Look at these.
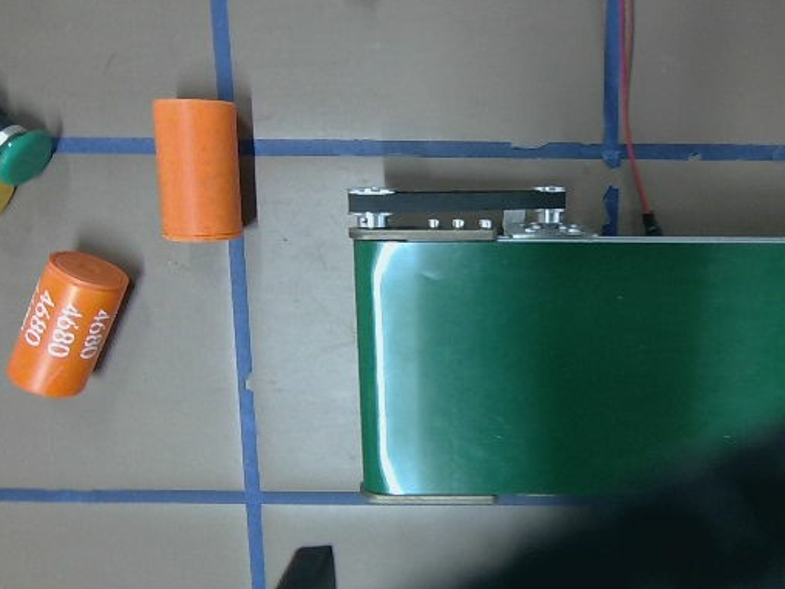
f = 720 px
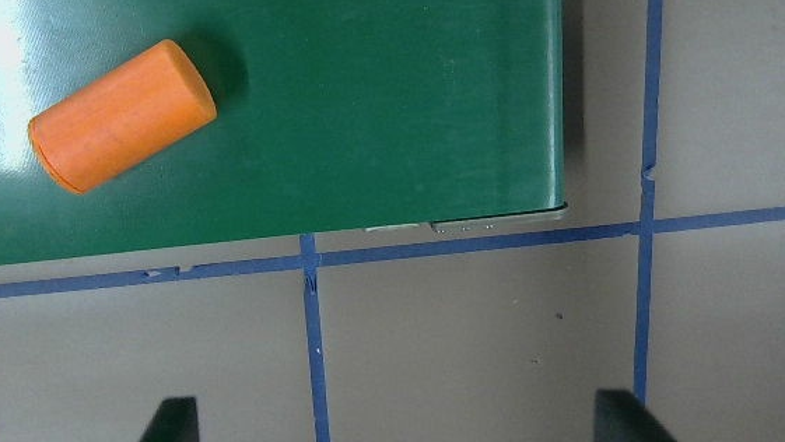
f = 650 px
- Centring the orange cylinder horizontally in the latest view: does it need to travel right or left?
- Right.
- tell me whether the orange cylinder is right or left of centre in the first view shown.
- Left.
